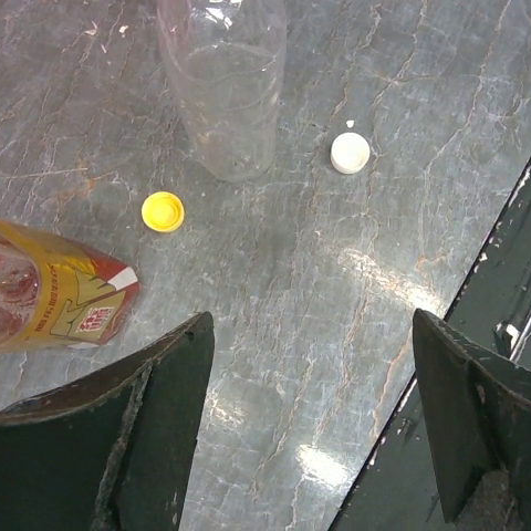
If you're looking at the white cap near (350, 146) in the image and want to look at the yellow cap near (163, 209) next, which way do you shift your gaze, right or left?
[a] right
[b] left
[b] left
For someone opposite the camera, to bring the white cap near (350, 146) closer to the yellow cap near (163, 209), should I say move it to your right or left?
[a] left
[b] right
[b] right
Suppose the white cap near (350, 146) were placed in the labelled bottle near (221, 47)'s spot. Would it appear smaller in the camera image than it does now?
[a] yes
[b] no
[b] no
Sorting by position in the frame with the highest in the image listed first, which of the yellow cap near (163, 209) or the labelled bottle near (221, 47) comes first?
[a] the labelled bottle
[b] the yellow cap
[a] the labelled bottle
